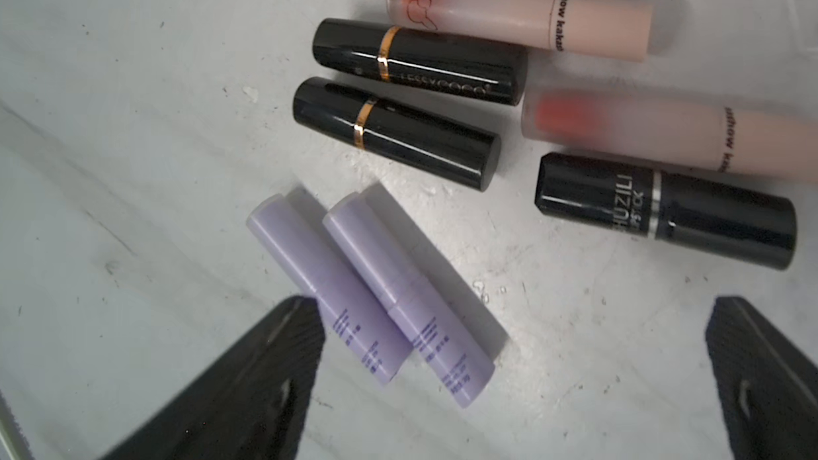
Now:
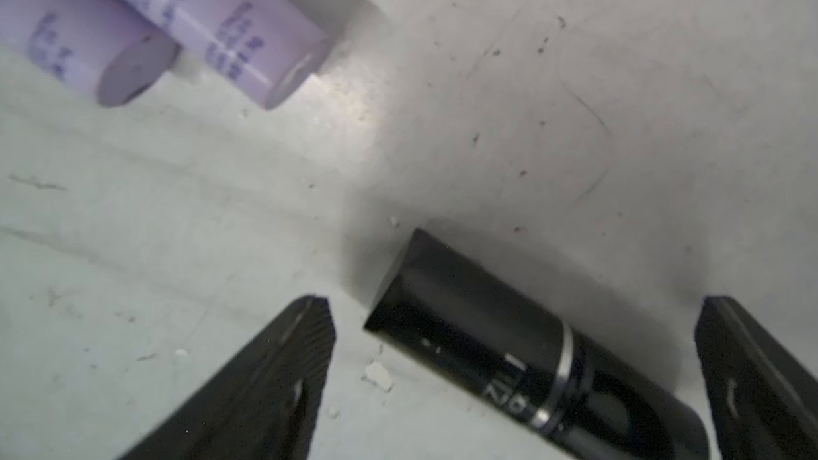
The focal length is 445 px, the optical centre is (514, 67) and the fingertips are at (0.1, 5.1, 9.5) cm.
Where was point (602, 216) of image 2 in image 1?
out of view
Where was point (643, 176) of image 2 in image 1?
out of view
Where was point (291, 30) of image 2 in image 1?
[481, 369]
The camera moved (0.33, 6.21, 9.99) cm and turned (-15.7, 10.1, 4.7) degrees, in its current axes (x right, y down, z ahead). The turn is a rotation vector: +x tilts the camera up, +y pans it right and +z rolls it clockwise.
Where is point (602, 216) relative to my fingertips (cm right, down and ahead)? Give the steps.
Same point in image 1: out of view, so can't triangulate
Depth by eye ≈ 9.6 cm
Right of the camera ≈ 1.9 cm
Down from the camera ≈ 3.0 cm
Offset = (right, down, depth) - fingertips = (1.9, 3.0, 9.6) - (0.1, 5.1, 9.5) = (1.8, -2.1, 0.1) cm
Is that point where the fingertips would close? no
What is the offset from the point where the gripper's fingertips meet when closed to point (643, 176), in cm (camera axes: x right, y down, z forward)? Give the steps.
Same point in image 1: out of view, so can't triangulate
Depth by eye ≈ 9.2 cm
Right of the camera ≈ 2.7 cm
Down from the camera ≈ 2.1 cm
Offset = (right, down, depth) - fingertips = (2.7, 2.1, 9.2) - (0.1, 5.1, 9.5) = (2.6, -3.0, -0.3) cm
Is that point where the fingertips would close? no
